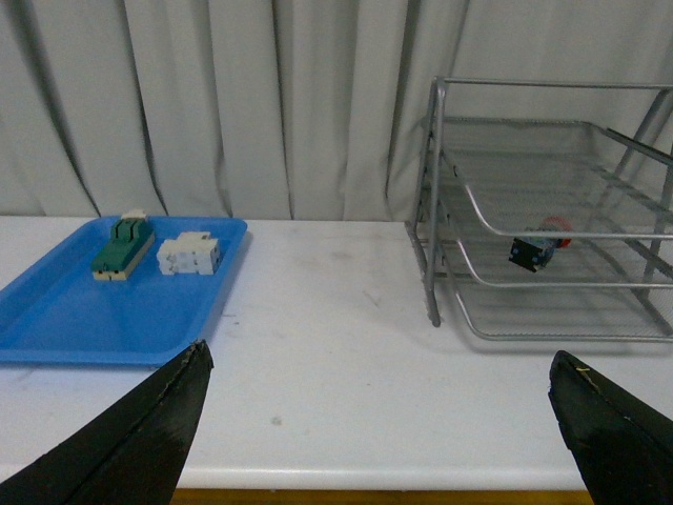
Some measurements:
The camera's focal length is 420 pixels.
Q: Any idea how wide the white block at (190, 256) is? In cm, please.
A: 8.2
Q: Tell me: the white worktop at (337, 348) or the green-and-cream block at (122, 247), which is nearer the camera?
A: white worktop
Q: How wide is the green-and-cream block at (122, 247) from the gripper's point of view? In cm, please.
A: 5.4
